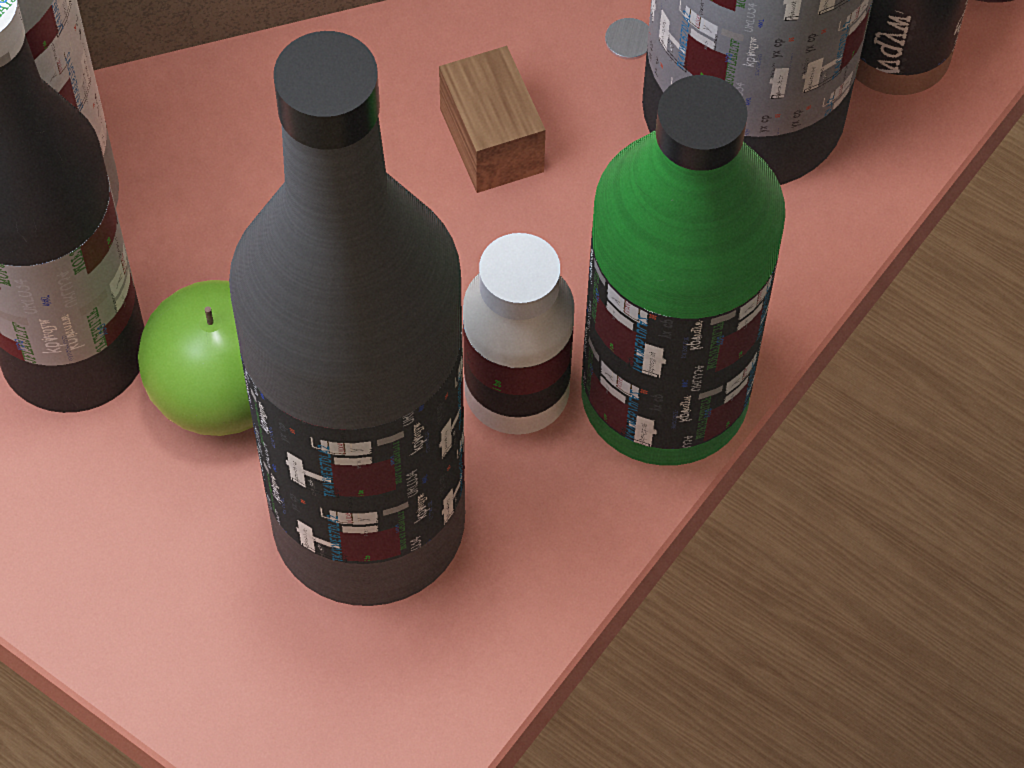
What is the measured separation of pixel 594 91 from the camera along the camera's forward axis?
3.567 ft

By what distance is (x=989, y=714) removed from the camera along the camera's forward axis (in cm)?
179.9

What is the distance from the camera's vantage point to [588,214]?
1.058 metres

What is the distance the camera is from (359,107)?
2.366ft

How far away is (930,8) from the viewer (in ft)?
3.389

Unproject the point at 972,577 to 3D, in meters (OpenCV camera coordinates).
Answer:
(0.337, 0.142, 1.849)

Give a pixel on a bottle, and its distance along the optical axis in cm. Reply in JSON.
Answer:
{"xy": [518, 336], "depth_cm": 94.5}

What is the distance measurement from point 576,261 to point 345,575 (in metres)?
0.181

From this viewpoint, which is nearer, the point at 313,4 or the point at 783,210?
the point at 783,210

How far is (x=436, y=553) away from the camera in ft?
3.145

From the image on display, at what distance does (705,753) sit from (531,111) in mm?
839

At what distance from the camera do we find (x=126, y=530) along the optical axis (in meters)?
0.988

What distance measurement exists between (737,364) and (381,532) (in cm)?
14.8

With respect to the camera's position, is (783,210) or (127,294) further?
(127,294)

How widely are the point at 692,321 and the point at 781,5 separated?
136 millimetres

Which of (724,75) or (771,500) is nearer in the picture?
(724,75)

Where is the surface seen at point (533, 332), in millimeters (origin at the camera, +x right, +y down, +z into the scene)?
(8, -19, 945)

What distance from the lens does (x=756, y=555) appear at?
185.5 cm
